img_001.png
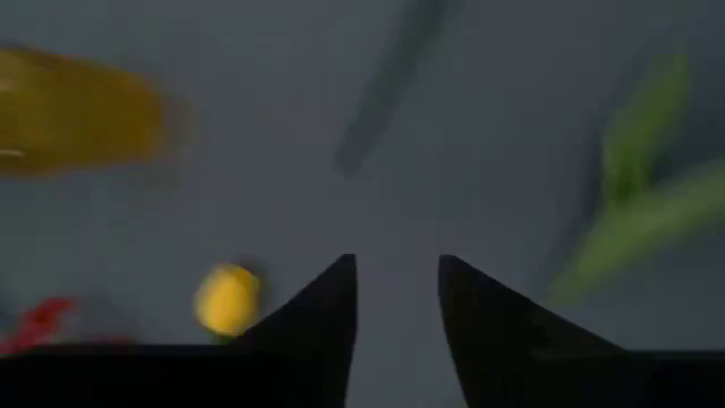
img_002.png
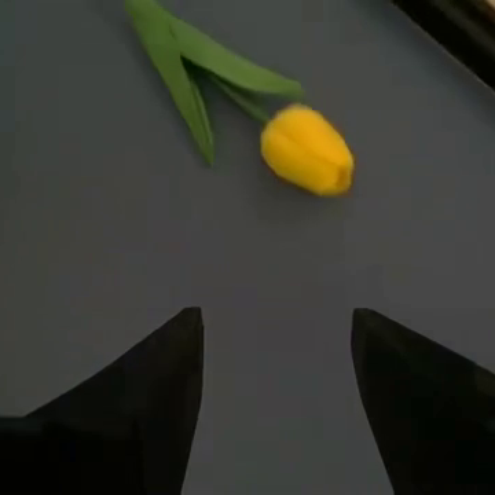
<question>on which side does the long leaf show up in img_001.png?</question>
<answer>right</answer>
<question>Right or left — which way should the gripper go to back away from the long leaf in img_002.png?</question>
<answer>right</answer>
